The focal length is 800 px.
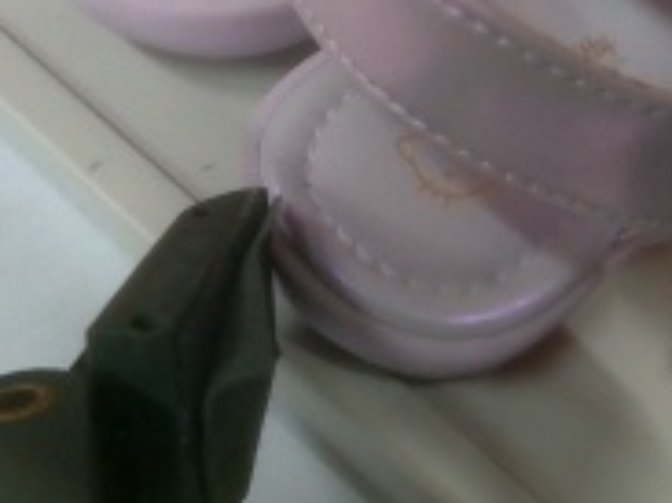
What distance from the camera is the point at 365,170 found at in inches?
3.74

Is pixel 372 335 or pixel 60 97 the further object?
pixel 60 97

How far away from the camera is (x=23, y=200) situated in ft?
0.440

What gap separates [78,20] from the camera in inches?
5.63

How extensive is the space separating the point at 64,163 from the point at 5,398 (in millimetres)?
68

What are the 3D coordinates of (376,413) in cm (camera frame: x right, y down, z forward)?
(0.6, 2.2, 11.1)

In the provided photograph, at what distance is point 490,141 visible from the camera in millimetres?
76

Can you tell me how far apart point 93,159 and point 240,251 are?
0.177 feet

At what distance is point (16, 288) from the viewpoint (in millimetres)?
127

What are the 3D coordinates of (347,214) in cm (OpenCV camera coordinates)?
(0.2, -0.4, 9.3)

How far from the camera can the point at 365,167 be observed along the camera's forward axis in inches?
3.74

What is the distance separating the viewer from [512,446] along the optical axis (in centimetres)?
11.2

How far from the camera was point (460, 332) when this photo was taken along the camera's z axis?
8.9 cm

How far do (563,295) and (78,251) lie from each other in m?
0.077

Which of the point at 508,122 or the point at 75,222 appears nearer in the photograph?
the point at 508,122

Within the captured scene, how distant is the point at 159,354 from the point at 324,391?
47 millimetres

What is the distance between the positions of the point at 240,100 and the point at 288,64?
1.2 centimetres

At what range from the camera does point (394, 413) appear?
0.112 metres

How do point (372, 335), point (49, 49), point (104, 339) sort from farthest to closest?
1. point (49, 49)
2. point (372, 335)
3. point (104, 339)

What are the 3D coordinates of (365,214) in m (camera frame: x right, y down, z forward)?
(0.004, -0.004, 0.093)

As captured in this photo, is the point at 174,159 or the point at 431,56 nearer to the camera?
the point at 431,56

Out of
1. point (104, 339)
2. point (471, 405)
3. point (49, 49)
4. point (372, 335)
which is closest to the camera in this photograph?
point (104, 339)

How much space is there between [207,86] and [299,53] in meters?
0.018
